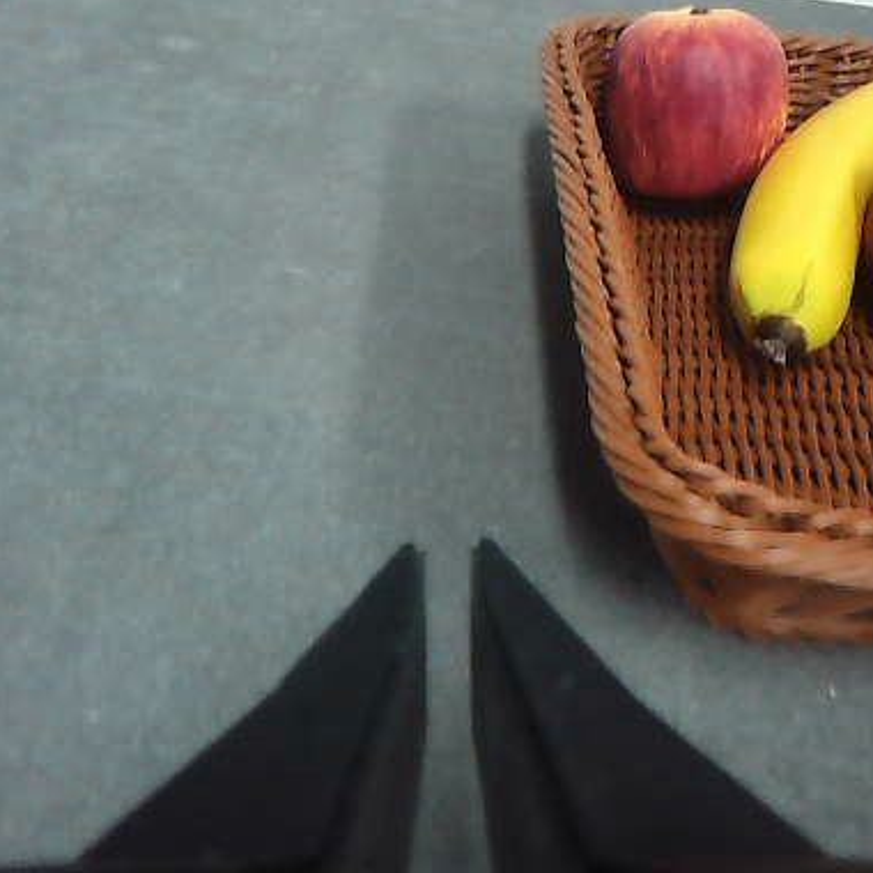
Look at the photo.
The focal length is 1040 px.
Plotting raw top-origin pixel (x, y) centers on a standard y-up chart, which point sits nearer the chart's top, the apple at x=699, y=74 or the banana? the banana
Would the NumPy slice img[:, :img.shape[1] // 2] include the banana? no
